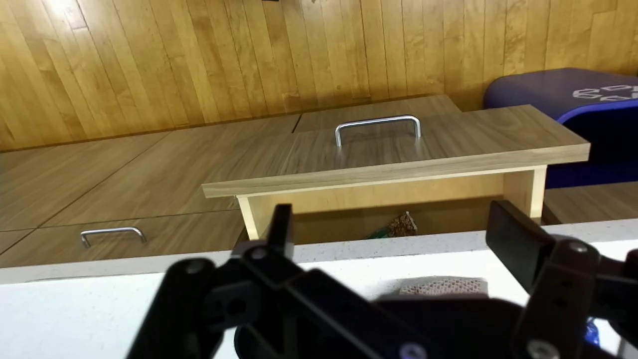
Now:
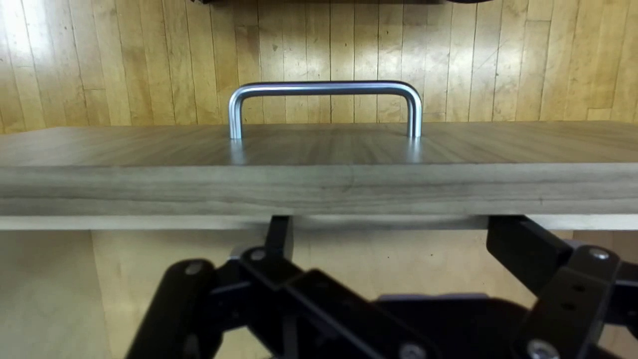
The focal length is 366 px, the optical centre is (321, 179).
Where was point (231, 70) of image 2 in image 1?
[280, 25]
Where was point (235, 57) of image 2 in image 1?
[282, 13]
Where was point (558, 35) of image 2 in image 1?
out of view
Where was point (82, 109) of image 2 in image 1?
[170, 74]
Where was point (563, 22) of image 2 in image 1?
out of view
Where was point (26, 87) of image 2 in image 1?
[125, 62]
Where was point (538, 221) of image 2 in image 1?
moved
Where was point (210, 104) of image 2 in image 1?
[267, 56]
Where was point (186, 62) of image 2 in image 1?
[244, 24]
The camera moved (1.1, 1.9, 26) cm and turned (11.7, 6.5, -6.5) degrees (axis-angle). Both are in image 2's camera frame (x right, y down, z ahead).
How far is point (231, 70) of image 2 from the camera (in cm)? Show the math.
In image 1: (280, 25)
Lens distortion: small
Without the rotation = (280, 25) rotated by (-11.7, -6.5, 6.5) degrees = (254, 100)
Parallax in y = 100 - 70 = 30 px
Pixels from centre = 100 - 179 = -79 px
Depth = (focal length * move down - pixels from centre * move ahead) / parallax = (366 * 1.9 - (-79) * 26) / 30 = (695.4 - (-2054)) / 30 = 2749.4 / 30 = 91.6 cm
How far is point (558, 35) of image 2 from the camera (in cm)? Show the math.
In image 1: out of view, so can't triangulate
Estimated depth ~ 85.6 cm
